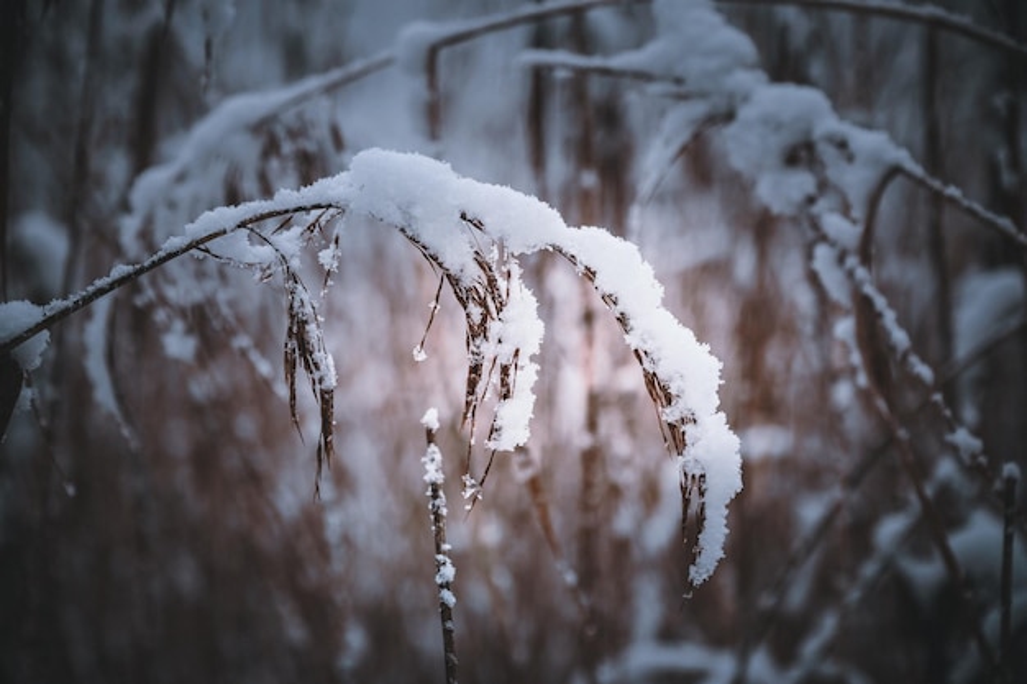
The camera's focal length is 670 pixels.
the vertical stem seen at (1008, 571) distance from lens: 12.7 inches.
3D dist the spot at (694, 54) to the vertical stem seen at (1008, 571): 12.1 inches.
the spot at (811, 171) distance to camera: 14.4 inches.
